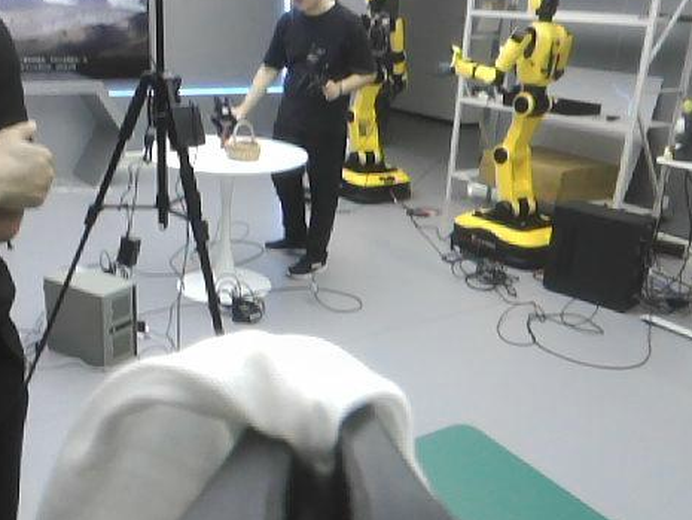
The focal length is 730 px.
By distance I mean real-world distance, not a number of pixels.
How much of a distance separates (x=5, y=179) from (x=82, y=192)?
145.04 inches

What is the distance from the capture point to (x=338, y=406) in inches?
4.18

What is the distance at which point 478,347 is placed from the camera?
2956 millimetres

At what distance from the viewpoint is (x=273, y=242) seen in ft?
12.436

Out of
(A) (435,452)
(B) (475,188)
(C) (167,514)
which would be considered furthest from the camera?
(B) (475,188)

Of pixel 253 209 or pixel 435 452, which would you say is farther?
pixel 253 209

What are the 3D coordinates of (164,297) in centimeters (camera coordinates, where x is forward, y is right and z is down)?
(311.7, -77.6, 15.9)

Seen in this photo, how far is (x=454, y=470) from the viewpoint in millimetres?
1050

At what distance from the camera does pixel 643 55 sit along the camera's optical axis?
13.150 feet

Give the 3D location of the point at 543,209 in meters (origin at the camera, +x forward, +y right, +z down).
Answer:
(4.384, 1.158, -0.298)

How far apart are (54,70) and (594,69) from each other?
323.9 cm

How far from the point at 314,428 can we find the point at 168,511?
34mm

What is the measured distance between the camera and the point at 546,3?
3.636 meters

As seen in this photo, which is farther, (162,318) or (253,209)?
(253,209)

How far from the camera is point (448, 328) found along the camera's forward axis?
3112 millimetres

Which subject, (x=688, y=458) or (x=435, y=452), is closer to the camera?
(x=435, y=452)

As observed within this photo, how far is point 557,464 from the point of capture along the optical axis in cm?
228.6

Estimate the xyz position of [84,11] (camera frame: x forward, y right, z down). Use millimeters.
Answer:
(4190, -1510, -1436)

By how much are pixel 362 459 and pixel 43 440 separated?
2330 mm

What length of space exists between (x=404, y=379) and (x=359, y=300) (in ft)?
2.246

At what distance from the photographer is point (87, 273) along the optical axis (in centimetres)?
262.0

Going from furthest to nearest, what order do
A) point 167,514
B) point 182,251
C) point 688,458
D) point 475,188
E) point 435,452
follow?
point 475,188, point 182,251, point 688,458, point 435,452, point 167,514

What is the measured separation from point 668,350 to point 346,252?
157.7 cm
